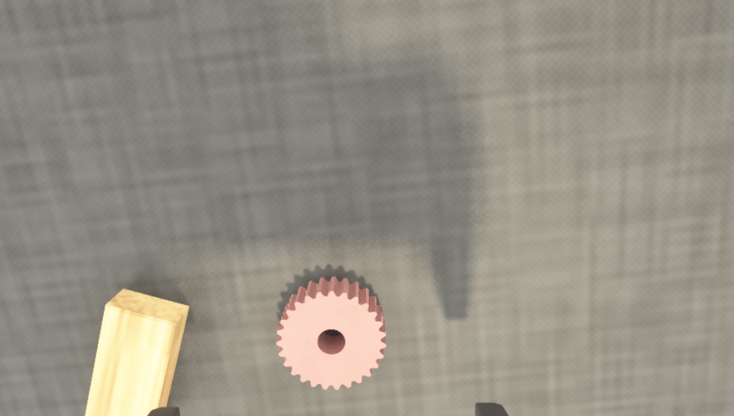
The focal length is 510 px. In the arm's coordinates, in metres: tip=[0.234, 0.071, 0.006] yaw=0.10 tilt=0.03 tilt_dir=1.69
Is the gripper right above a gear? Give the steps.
Gear: pixel (326, 349)
Spot straight below the gripper: (332, 366)
Offset right in the picture ≈ -0.002 m
Offset up in the picture ≈ 0.004 m
Picture right, in the arm's axes = (cos(yaw), sin(yaw)) = (cos(0.10), sin(0.10)) = (0.995, 0.100)
Picture up, in the arm's axes = (-sin(yaw), cos(yaw)) = (-0.100, 0.995)
Move = offset right × picture right + offset up × picture up = -0.002 × (0.995, 0.100) + 0.004 × (-0.100, 0.995) = (-0.002, 0.004) m
Target = tip + move = (0.234, 0.071) + (-0.002, 0.004) = (0.232, 0.075) m
Distance to move = √((-0.002)² + 0.004²) = 0.004 m
Lined up (within 0.02 m)? 0.004 < 0.02, so yes
